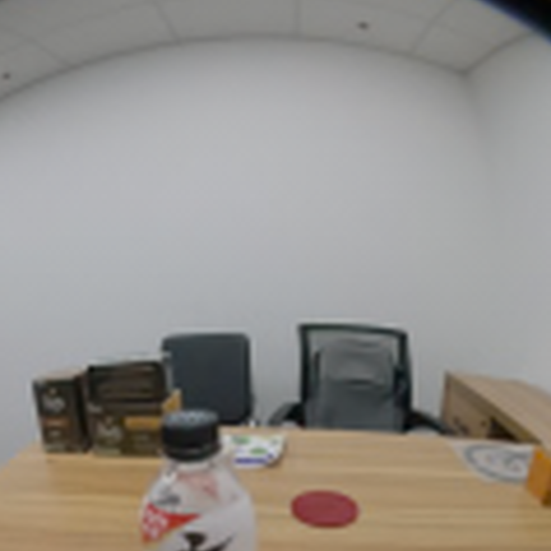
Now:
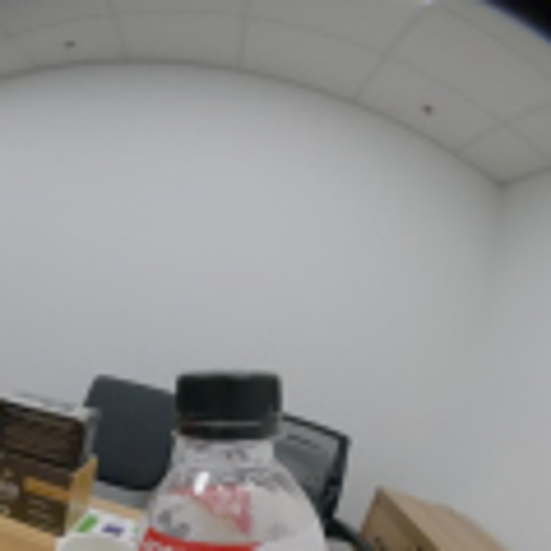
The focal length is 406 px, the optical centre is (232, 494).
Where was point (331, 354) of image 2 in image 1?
[368, 261]
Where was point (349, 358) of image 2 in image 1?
[387, 261]
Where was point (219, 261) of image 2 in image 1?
[238, 207]
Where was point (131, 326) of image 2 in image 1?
[179, 286]
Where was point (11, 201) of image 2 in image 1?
[24, 217]
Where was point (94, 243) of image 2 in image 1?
[118, 226]
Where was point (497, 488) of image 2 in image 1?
out of view
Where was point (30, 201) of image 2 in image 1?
[42, 211]
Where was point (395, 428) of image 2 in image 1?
[450, 315]
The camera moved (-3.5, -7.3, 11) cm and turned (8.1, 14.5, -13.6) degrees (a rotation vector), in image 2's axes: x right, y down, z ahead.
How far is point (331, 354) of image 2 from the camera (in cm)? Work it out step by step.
Match in image 1: (368, 261)
Lens distortion: too large to triangulate
Depth by eye ≈ 165.5 cm
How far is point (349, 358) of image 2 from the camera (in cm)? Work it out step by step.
Match in image 1: (387, 261)
Lens distortion: too large to triangulate
Depth by eye ≈ 166.1 cm
